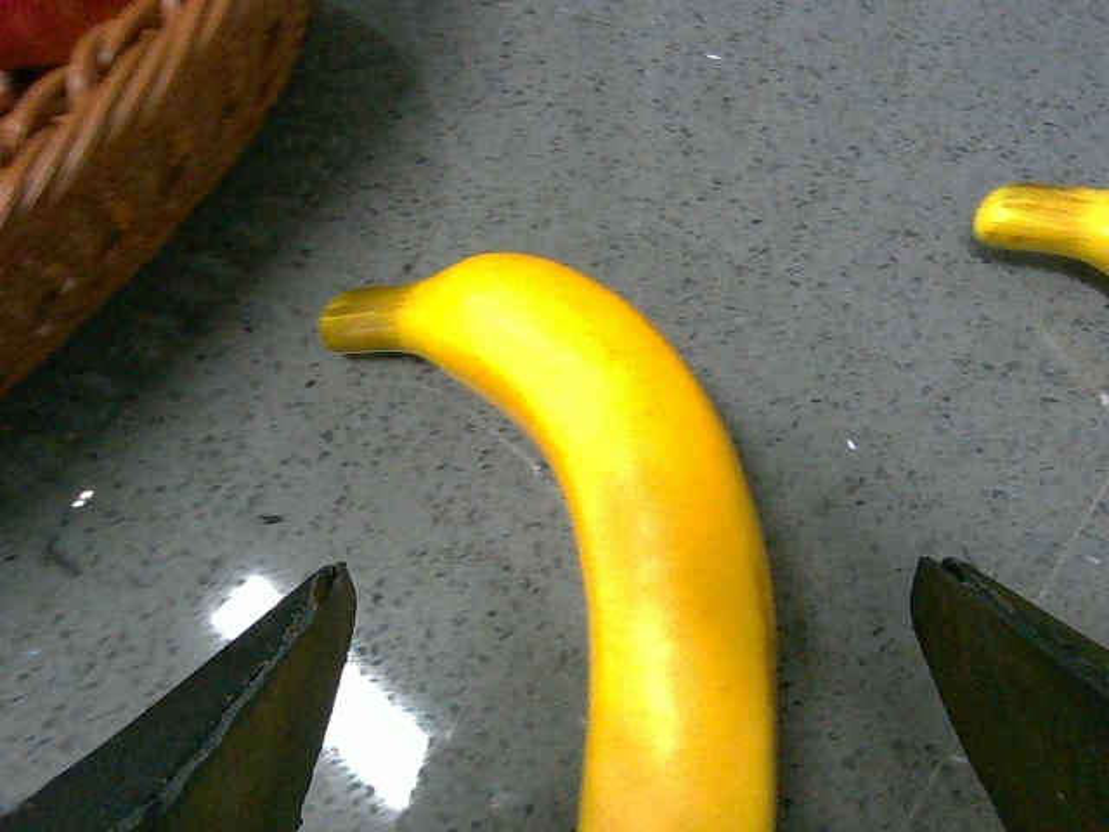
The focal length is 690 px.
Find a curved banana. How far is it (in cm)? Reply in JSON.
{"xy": [1061, 221], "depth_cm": 16.7}
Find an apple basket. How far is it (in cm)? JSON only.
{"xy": [116, 139], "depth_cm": 13.4}
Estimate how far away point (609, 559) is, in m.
0.129
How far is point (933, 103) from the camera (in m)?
0.206
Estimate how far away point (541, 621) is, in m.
0.160
